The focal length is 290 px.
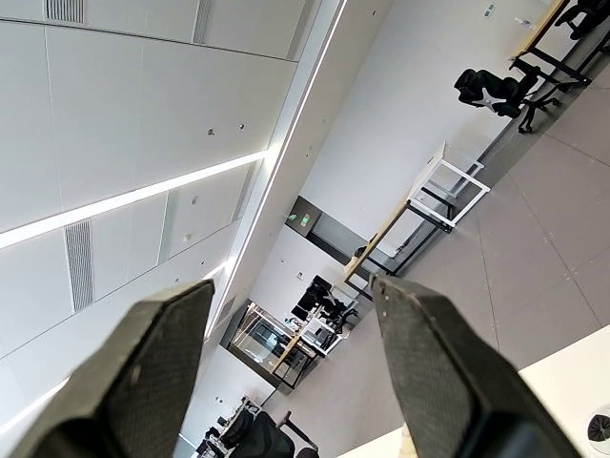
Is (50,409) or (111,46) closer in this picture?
(50,409)

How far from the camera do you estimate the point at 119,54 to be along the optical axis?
150.6cm

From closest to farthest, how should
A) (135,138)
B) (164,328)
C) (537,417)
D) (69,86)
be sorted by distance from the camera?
(537,417)
(164,328)
(69,86)
(135,138)

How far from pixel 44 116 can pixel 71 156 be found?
0.806 feet

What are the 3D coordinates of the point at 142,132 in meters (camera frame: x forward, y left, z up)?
(1.867, 1.009, 0.792)

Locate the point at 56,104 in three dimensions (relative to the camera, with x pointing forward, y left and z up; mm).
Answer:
(1393, 1177, 733)

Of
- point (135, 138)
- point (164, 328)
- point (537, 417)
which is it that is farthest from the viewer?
point (135, 138)

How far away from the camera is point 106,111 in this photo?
1605mm

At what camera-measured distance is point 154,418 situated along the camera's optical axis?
0.067 m

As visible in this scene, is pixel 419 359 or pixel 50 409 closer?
pixel 50 409

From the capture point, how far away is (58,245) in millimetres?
1810

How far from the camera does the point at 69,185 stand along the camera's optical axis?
1.663 meters

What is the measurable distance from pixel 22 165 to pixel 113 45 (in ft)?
2.474

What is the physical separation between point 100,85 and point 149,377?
6.523ft

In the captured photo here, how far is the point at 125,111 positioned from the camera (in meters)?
1.701

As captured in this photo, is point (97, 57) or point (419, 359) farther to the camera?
point (97, 57)

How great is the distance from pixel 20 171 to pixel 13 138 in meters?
0.169

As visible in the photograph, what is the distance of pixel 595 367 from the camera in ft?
1.080

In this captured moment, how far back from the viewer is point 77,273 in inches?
80.03

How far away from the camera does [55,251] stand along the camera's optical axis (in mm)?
1817

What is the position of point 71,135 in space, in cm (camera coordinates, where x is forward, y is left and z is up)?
(153.0, 120.4, 63.3)

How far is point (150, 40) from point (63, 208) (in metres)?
1.080

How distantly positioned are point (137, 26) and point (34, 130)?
743 millimetres
